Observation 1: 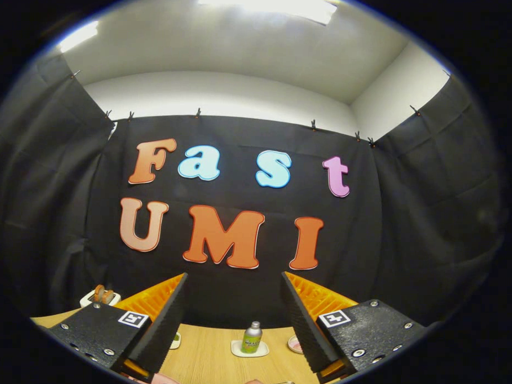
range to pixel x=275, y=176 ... 92.9 cm
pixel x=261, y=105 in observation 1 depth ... 143.7 cm
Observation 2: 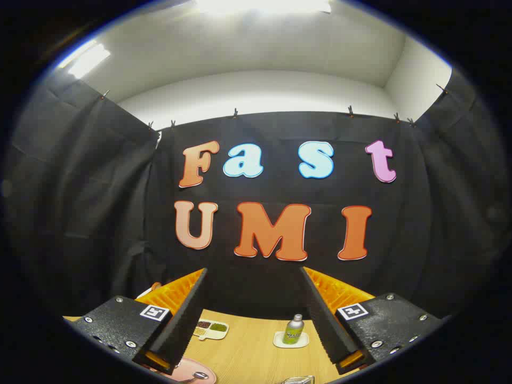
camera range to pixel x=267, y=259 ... 77.0 cm
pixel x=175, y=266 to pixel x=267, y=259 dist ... 57.1 cm
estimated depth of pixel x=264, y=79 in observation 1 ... 160.4 cm
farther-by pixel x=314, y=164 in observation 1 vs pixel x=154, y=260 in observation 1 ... 28.0 cm
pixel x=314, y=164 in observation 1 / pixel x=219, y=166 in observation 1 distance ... 53.5 cm
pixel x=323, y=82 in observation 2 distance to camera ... 134.1 cm
